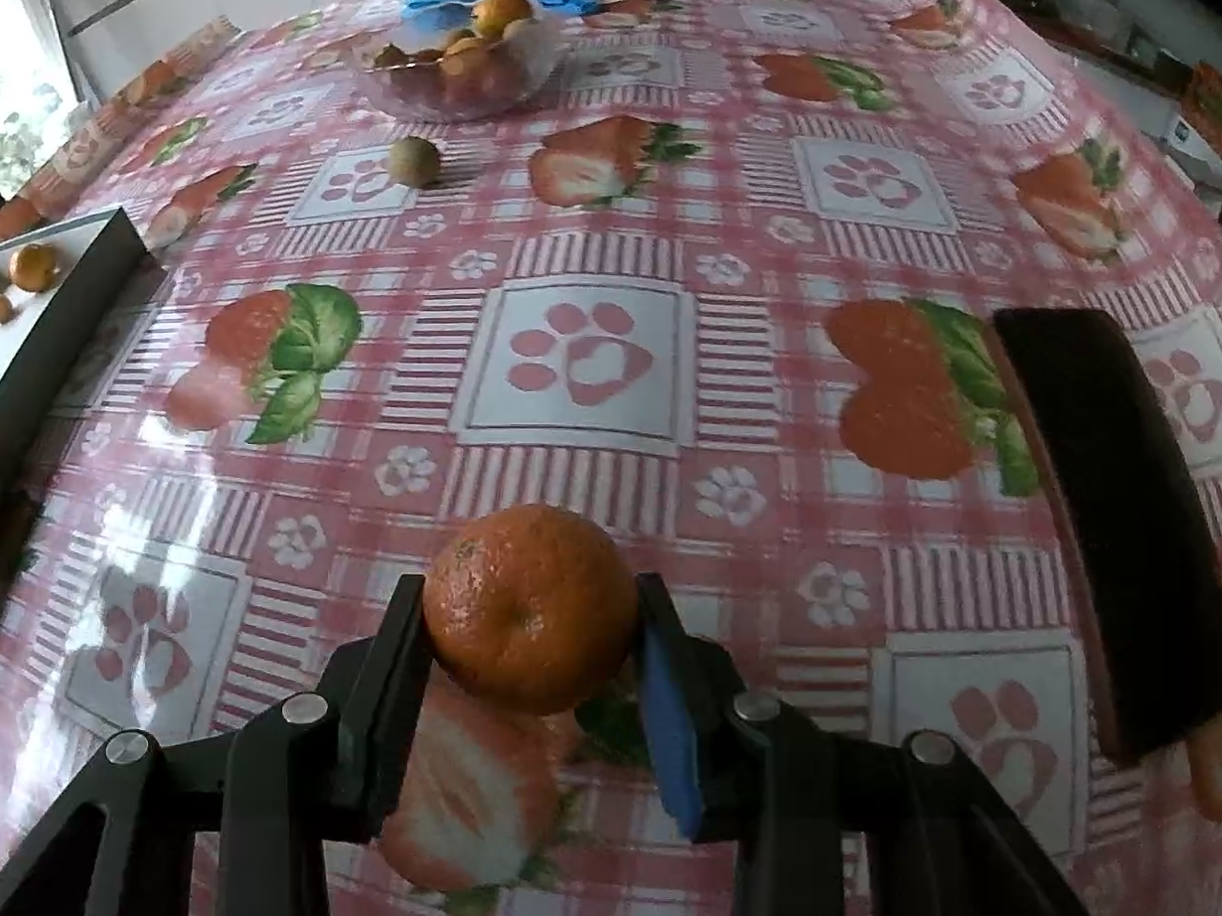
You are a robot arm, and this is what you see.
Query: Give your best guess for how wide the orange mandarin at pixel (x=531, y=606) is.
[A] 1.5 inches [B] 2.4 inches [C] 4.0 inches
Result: [A] 1.5 inches
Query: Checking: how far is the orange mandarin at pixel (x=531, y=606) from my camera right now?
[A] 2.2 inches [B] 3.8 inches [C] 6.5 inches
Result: [B] 3.8 inches
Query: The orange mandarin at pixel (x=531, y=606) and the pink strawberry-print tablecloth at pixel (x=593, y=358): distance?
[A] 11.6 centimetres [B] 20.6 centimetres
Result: [A] 11.6 centimetres
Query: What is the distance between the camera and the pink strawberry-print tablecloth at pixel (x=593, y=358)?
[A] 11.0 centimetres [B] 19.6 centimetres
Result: [B] 19.6 centimetres
